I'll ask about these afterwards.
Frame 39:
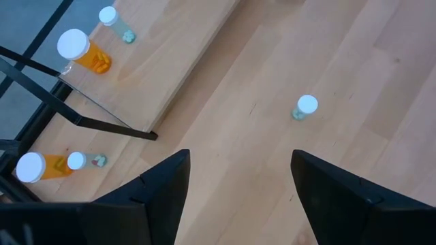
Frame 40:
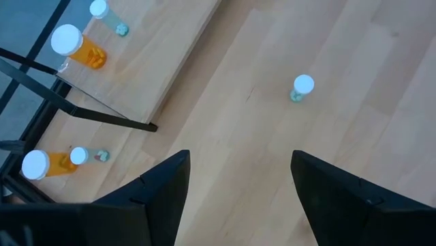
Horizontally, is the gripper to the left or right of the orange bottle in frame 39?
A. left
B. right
B. right
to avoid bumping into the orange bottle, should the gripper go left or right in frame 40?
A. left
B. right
B. right
